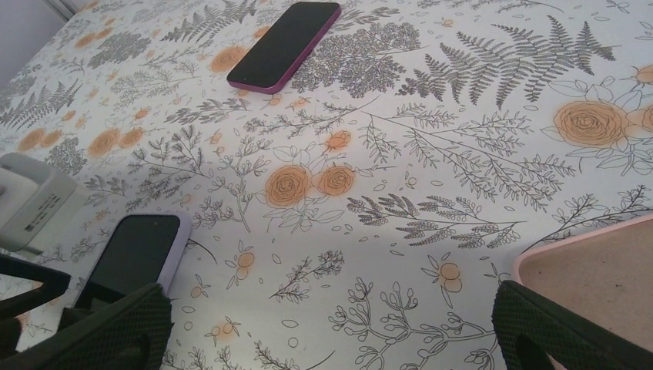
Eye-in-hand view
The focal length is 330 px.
### How far is it, along the gripper's heading, from the fingertips to the case near 600,269? [cm]
6.6 cm

### Please report the left/right offset of the case near 600,269 from the gripper. [cm]
Right 13.6 cm

